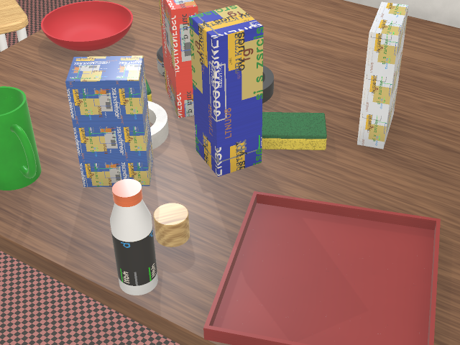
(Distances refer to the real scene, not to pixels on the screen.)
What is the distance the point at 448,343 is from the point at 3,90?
62.3 centimetres

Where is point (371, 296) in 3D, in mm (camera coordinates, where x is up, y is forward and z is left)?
(-135, 815, -155)

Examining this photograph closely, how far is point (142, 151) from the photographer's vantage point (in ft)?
3.098

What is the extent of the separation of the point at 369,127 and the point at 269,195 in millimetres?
192

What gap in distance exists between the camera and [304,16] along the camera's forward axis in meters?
1.373

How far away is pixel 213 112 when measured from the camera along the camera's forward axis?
3.073 feet

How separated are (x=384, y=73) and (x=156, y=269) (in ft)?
1.291

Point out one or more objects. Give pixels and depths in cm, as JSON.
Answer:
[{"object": "box", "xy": [111, 119], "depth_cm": 91.5}]

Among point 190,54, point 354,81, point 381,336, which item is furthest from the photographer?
point 354,81

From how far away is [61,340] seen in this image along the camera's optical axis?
1.836m

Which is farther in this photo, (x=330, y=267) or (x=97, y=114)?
(x=97, y=114)

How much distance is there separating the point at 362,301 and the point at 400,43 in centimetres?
36.6

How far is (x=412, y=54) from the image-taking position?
1.252m

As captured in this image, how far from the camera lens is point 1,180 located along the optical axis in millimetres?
967

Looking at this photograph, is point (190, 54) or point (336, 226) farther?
point (190, 54)

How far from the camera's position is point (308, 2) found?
1419 millimetres

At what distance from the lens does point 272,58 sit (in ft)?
4.093

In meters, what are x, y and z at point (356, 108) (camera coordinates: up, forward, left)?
(0.097, 1.122, -0.191)
